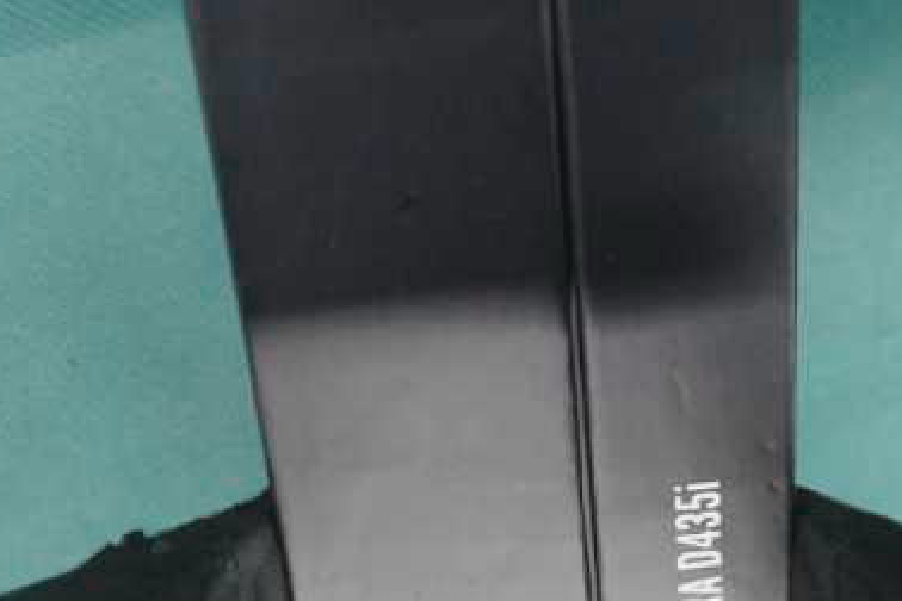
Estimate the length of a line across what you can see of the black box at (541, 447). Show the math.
Actual size ≈ 5.0 cm
Endpoints: (266, 447), (793, 447)
Size in the image = 793 - 266 = 527 px
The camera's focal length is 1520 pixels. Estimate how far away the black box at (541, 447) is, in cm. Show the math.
Depth = focal length * actual size / size in the image = 1520 * 5.0 / 527 = 14.4 cm
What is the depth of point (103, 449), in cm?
25.5
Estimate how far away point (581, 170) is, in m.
0.134
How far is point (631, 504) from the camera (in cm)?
14.8
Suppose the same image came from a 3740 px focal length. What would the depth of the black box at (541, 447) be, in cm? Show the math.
Depth = focal length * actual size / size in the image = 3740 * 5.0 / 527 = 35.5 cm
